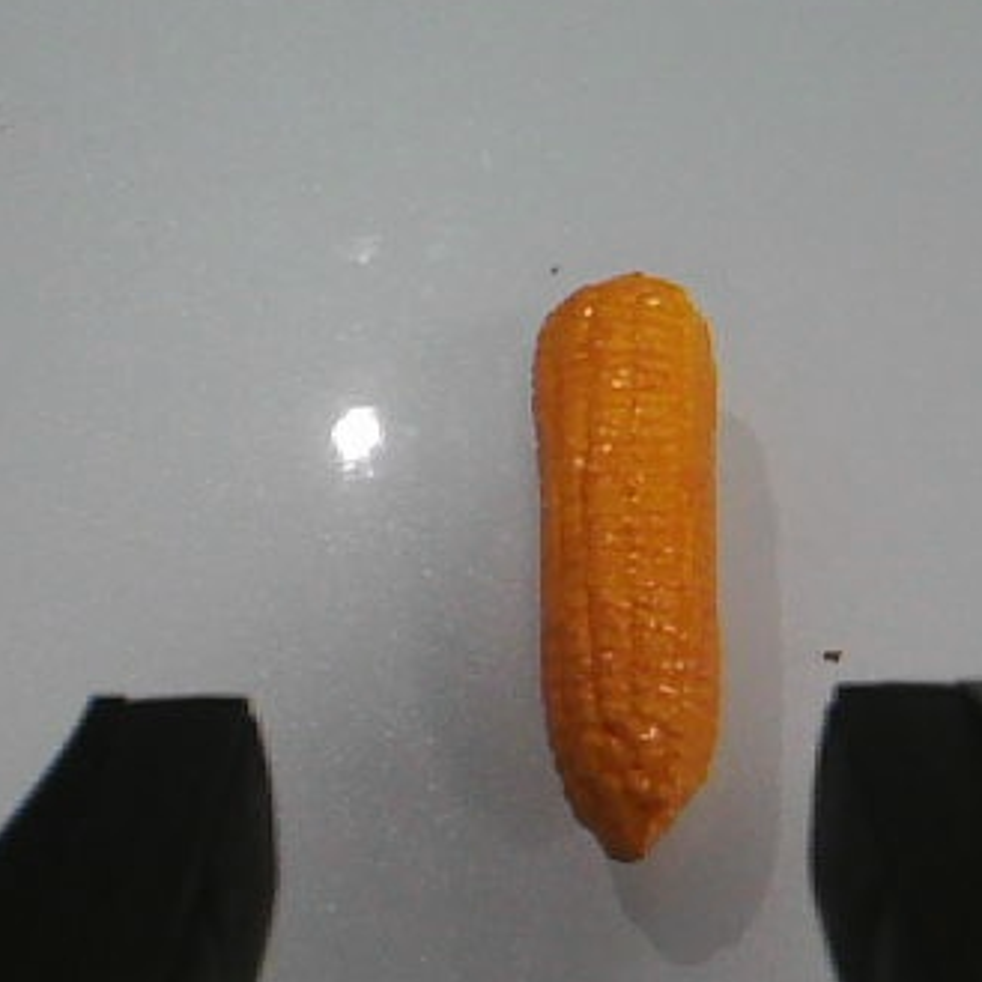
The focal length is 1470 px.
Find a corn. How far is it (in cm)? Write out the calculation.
Location: (625, 362)
Opposite edges: (623, 276), (630, 858)
Size in the image = sqrt((630 - 623)**2 + (858 - 276)**2) = 582 px
Actual size ~ 13.4 cm
Distance = focal length * actual size / size in the image = 1470 * 13.4 / 582 = 33.8 cm
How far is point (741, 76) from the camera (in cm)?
43.5
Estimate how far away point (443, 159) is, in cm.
43.7
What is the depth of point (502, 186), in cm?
42.9
